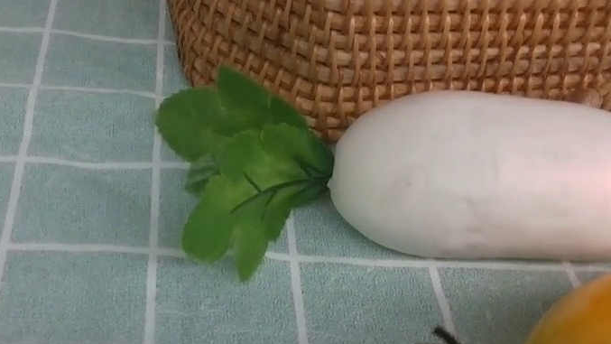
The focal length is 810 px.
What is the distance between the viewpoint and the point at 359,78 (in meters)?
0.295

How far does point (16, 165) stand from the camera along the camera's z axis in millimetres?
276

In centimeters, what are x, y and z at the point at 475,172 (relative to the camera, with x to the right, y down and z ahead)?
(5.1, 0.0, 25.3)

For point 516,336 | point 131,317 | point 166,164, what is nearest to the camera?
point 131,317

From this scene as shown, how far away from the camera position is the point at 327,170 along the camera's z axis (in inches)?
10.86

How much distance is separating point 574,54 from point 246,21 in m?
0.123

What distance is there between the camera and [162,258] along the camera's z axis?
10.17 inches

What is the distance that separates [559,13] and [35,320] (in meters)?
0.206

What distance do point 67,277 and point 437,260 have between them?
12.3 cm

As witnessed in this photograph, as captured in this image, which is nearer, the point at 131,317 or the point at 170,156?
the point at 131,317

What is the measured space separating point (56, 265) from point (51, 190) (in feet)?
0.111

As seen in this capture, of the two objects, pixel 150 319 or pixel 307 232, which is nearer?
pixel 150 319

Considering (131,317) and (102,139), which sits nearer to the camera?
(131,317)

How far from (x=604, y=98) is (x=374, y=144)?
0.127 meters

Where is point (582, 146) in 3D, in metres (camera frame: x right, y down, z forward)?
(0.085, -0.008, 0.266)

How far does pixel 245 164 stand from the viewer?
0.845ft

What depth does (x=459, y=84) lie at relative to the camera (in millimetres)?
310

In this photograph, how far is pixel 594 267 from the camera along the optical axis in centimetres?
29.1

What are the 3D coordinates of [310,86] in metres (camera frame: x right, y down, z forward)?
(0.002, -0.031, 0.295)

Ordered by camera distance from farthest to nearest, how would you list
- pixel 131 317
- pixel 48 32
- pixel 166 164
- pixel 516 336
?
1. pixel 48 32
2. pixel 166 164
3. pixel 516 336
4. pixel 131 317

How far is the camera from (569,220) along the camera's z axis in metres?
0.262

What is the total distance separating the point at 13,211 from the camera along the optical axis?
0.261 m

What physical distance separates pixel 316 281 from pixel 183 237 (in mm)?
48
